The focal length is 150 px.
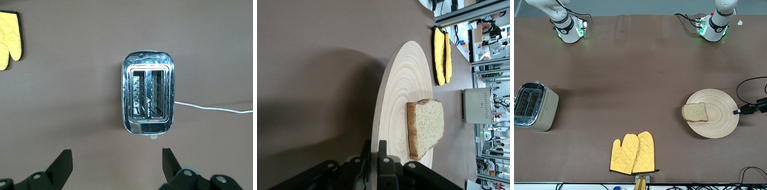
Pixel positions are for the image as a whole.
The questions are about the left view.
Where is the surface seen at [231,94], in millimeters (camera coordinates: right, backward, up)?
(430, -627, 5)

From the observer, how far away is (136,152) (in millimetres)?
653

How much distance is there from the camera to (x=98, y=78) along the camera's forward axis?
2.026ft

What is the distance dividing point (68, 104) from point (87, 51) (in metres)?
0.228

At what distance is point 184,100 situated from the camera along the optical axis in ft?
2.063

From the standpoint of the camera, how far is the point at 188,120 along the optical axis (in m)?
0.638

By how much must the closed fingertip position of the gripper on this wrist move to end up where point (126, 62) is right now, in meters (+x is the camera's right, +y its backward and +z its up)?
(0.008, -0.270, 0.154)

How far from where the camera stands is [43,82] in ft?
2.025

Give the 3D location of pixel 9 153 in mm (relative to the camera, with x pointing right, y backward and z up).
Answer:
(-504, -649, -249)

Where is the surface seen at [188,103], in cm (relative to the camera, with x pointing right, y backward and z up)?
(25.3, -63.0, -3.3)

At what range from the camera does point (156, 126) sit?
453 mm

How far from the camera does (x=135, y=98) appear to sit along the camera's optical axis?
54.8 centimetres

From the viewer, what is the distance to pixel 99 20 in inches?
23.36

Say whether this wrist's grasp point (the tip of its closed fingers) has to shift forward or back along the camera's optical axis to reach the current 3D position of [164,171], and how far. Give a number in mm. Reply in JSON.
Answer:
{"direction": "back", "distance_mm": 23}

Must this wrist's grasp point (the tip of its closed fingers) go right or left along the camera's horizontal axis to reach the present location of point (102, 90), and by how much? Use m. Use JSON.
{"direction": "left", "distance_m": 0.092}

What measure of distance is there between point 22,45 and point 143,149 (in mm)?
647

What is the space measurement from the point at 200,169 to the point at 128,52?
59.1cm

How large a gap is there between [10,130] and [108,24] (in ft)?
1.965

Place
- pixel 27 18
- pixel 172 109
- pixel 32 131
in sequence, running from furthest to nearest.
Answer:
1. pixel 32 131
2. pixel 27 18
3. pixel 172 109

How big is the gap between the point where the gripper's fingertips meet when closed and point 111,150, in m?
0.520

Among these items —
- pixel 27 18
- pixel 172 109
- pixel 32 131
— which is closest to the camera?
pixel 172 109

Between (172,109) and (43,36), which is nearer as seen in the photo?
(172,109)

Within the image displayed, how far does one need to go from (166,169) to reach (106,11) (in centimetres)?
60.9

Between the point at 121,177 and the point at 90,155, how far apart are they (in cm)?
16.5

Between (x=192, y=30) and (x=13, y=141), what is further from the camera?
(x=13, y=141)

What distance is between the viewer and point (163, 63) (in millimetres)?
431
